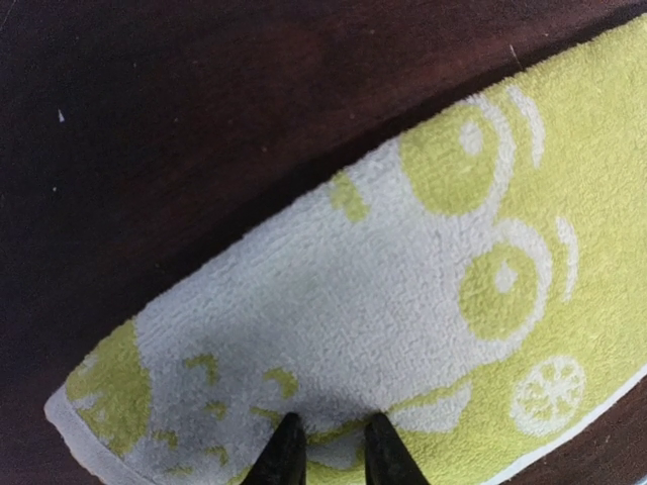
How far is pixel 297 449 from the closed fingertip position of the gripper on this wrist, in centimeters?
1.7

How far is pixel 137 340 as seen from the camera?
78 millimetres

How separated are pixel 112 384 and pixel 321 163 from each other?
0.08 meters

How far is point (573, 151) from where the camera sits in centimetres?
7.1

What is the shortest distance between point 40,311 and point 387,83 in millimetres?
128

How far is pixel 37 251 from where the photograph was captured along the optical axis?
0.265 ft

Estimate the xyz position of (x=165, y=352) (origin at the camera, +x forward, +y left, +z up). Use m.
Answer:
(0.075, 0.042, -0.025)

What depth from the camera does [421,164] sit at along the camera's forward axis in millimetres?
72

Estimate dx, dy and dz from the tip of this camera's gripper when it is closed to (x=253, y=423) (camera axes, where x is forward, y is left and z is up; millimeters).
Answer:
(-9, 23, 6)

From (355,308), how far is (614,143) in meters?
0.09

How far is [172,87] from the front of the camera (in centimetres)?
7.2

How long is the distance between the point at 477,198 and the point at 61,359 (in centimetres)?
13.9

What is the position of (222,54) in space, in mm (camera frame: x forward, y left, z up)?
(71, 27, 49)

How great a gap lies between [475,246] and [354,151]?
0.04m

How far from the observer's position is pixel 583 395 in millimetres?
88

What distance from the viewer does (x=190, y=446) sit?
0.08m

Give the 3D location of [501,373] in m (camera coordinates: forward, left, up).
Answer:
(0.084, -0.048, -0.034)

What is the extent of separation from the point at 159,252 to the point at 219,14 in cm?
6.4

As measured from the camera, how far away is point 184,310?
0.08 meters

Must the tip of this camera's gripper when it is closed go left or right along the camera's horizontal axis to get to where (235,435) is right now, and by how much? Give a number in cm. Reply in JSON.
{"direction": "left", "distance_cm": 2.8}

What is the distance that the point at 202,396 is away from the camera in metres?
0.08
